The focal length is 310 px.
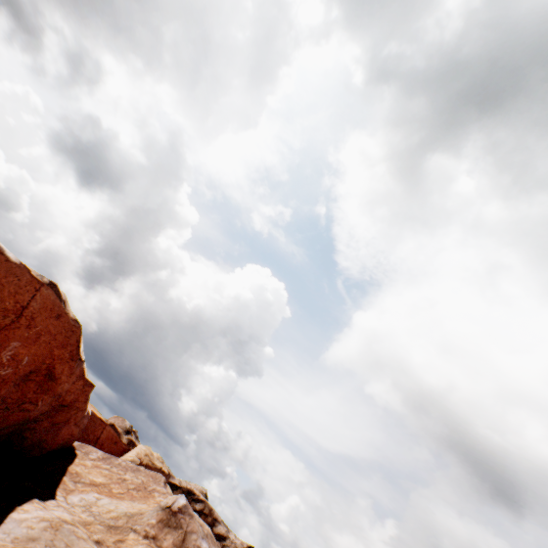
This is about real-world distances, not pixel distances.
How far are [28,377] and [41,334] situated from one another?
389 centimetres

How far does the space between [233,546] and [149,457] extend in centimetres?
1762

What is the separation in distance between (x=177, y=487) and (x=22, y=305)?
4811 centimetres

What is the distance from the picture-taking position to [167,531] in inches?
747

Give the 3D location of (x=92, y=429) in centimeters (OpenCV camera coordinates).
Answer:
(-2220, 1882, 3749)

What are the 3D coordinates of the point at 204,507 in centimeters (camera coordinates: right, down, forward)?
(-1095, 3579, 4846)

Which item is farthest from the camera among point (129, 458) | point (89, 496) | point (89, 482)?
point (129, 458)

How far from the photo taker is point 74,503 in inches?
785

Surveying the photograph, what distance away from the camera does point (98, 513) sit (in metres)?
19.7

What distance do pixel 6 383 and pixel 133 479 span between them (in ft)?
50.3

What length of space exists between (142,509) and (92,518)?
3.59 m

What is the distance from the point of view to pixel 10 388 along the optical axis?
56.6 ft

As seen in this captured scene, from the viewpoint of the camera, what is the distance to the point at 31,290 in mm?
14761

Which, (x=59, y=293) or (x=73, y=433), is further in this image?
(x=73, y=433)

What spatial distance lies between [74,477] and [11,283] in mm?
18188

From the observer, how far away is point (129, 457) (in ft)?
125

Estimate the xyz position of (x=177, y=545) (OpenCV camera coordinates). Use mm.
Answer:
(-5713, 15861, 18428)

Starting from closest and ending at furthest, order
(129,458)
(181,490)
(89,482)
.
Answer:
(89,482) < (129,458) < (181,490)

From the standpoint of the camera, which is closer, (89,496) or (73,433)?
(89,496)

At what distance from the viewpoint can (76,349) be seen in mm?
19900

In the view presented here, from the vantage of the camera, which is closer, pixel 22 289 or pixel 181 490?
pixel 22 289

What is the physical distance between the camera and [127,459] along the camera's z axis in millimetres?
37433

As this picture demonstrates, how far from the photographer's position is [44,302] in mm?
15735
